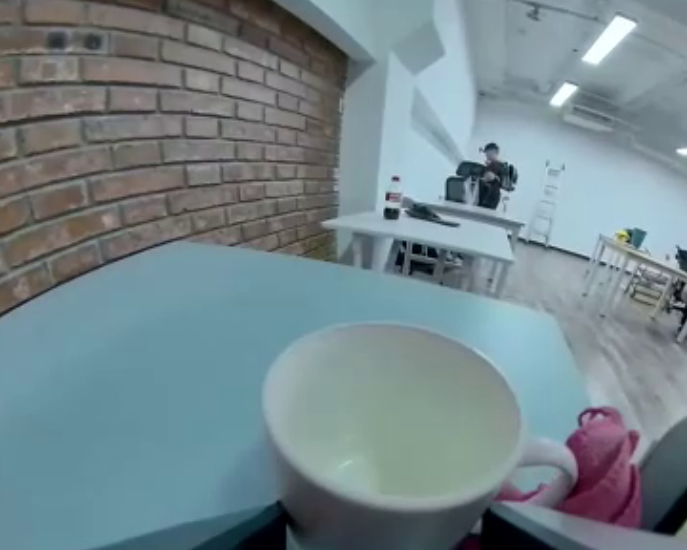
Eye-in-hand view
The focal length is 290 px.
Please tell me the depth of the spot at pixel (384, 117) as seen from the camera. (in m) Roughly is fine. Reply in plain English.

1.2 meters, roughly.

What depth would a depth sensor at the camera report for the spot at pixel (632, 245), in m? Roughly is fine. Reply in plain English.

It's 2.4 meters away.

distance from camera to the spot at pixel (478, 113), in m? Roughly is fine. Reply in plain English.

4.5 meters or so.

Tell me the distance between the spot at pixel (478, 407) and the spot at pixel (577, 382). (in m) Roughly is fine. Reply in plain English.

0.2 meters

